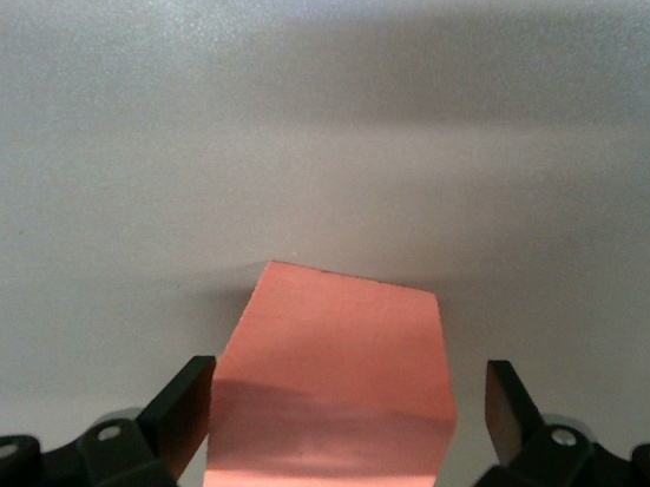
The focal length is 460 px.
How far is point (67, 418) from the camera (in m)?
0.193
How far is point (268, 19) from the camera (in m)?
0.134
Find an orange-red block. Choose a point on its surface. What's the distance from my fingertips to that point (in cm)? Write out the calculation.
Where the fingertips would meet: at (352, 382), depth ~ 16.4 cm
Orange-red block: at (332, 385), depth ~ 11.5 cm
Forward = object depth - fingertip depth = 11.5 - 16.4 = -4.9 cm
Right of the fingertips ~ -0.2 cm
Down from the fingertips ~ -1.8 cm
Straight-line distance = sqrt(forward**2 + right**2 + down**2) = sqrt((-4.9)**2 + (-0.2)**2 + (-1.8)**2) = 5.2 cm
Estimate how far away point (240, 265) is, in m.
0.165
